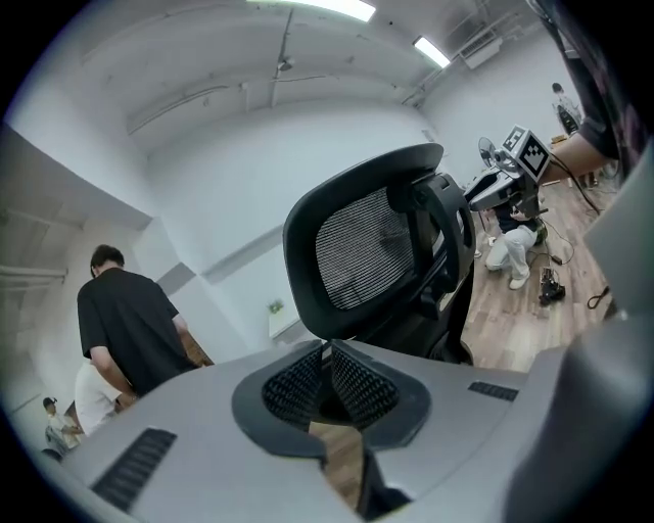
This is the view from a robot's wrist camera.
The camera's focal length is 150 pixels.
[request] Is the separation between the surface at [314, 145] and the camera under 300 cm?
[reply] yes
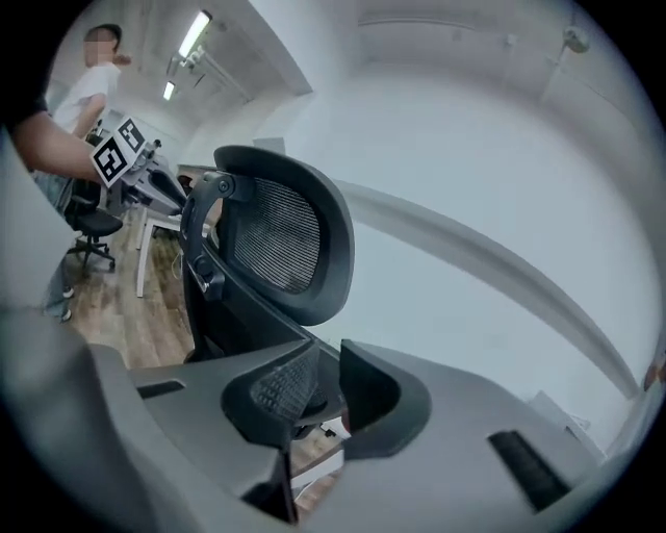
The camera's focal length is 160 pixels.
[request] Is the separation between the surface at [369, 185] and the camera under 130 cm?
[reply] yes
